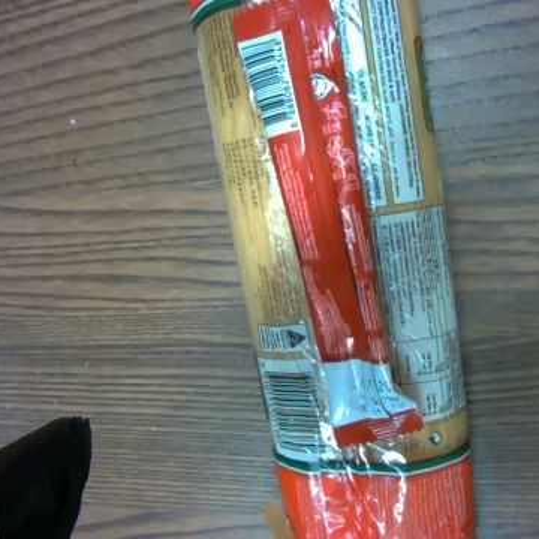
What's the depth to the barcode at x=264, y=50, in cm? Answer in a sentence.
The barcode at x=264, y=50 lies at roughly 16.1cm from the camera.
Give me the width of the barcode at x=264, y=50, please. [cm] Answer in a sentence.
A gripper closing on the barcode at x=264, y=50 needs an opening of about 1.4cm.
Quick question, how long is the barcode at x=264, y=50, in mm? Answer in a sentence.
End to end, the barcode at x=264, y=50 spans about 32mm.
